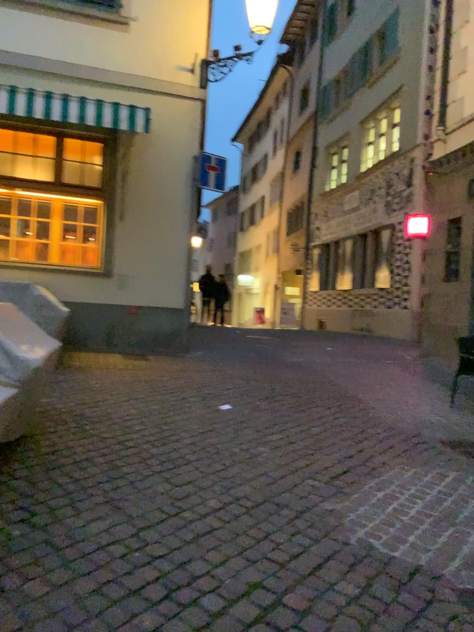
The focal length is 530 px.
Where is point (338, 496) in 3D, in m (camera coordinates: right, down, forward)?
(0.63, 1.15, 3.23)

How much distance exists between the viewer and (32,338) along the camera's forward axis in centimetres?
345

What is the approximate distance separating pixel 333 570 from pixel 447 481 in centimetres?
165

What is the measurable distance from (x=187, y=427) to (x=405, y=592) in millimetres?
2291

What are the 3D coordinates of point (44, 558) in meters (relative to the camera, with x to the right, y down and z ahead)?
(-0.82, 1.06, 2.25)

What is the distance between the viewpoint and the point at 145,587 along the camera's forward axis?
2.13 metres

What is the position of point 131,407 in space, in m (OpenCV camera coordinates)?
(-0.92, 0.86, 4.61)

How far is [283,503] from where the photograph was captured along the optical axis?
10.0 ft

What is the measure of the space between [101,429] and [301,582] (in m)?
2.13

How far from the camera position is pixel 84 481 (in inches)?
119

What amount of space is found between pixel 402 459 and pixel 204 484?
67.3 inches

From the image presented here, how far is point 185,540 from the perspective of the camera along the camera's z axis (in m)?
2.53

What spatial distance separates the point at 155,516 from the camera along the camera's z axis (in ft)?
8.96

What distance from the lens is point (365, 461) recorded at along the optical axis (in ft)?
12.8

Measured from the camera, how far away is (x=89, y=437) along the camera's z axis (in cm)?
376

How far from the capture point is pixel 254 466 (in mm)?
3580
